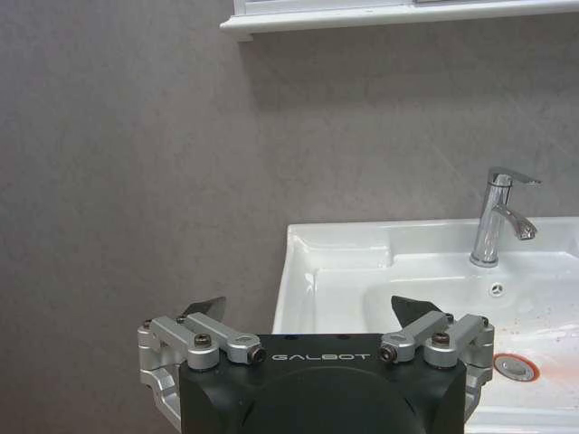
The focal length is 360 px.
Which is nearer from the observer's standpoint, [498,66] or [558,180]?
[498,66]

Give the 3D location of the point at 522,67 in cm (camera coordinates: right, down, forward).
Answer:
(42.1, -28.1, 64.1)

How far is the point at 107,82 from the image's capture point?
0.699m

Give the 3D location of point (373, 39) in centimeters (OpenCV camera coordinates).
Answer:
(14.8, -33.1, 64.0)

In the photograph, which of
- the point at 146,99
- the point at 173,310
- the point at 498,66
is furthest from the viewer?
the point at 173,310

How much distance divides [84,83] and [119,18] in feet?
0.480

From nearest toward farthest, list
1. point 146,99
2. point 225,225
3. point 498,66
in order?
point 498,66 < point 146,99 < point 225,225

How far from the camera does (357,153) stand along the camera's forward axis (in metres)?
0.714

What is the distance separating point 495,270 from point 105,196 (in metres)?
0.828

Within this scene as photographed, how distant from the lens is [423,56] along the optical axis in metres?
0.645

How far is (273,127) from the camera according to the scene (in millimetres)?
708

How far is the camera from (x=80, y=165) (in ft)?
2.506

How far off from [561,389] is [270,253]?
0.574m

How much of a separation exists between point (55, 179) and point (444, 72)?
834 mm

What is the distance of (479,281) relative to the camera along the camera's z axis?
666mm

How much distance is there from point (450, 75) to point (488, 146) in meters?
0.160

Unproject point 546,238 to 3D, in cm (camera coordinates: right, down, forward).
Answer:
(52.5, 3.4, 72.4)

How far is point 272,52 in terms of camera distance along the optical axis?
65.9 cm

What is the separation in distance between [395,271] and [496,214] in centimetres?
21.0

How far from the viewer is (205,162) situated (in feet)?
2.438

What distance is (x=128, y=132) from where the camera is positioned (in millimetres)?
732

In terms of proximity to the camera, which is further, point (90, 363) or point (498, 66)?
point (90, 363)

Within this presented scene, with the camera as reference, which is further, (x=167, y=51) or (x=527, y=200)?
(x=527, y=200)
